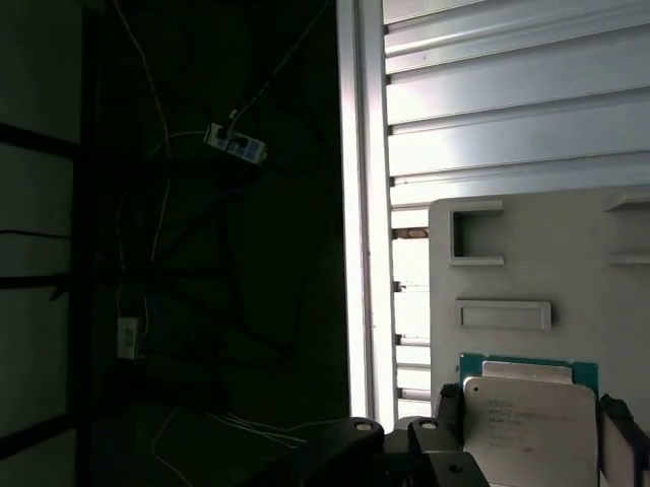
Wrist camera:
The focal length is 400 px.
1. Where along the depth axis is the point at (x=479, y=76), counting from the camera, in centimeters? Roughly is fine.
26
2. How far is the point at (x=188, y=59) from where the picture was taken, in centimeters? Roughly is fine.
151
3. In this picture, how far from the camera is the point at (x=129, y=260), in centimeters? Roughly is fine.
153
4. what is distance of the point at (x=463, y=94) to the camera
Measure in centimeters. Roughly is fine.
26
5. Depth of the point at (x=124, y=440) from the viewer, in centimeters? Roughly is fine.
150
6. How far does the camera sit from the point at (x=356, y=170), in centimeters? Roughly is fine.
30
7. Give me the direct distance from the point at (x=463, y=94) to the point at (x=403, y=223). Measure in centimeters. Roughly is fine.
9
